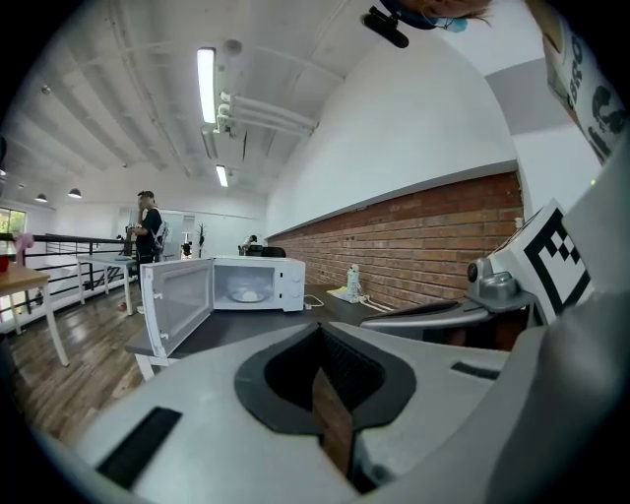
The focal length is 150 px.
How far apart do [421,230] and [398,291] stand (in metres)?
0.38

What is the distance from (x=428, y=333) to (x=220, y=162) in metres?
4.02

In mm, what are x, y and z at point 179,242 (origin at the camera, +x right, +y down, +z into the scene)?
(-4374, -230, 3801)

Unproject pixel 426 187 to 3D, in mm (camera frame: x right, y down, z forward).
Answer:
(572, -323, 635)

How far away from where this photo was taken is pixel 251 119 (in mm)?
1551

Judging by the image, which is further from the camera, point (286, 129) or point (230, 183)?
point (230, 183)

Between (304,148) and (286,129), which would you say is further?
(304,148)

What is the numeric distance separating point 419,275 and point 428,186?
46.9 cm

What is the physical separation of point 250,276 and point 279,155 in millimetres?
3186

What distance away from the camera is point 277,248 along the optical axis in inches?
78.94

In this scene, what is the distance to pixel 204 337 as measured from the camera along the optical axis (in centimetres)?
38.6

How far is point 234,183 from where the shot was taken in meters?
4.24

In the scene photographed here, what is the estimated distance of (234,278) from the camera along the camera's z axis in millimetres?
811

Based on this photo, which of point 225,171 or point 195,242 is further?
point 195,242

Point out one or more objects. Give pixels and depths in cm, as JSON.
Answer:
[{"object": "dark table", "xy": [237, 330], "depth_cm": 47.9}, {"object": "white microwave", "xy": [261, 284], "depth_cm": 70.1}]

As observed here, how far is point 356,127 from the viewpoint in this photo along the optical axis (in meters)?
1.01

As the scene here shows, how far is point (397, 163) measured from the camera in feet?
2.35

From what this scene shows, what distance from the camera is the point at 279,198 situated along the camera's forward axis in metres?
3.27
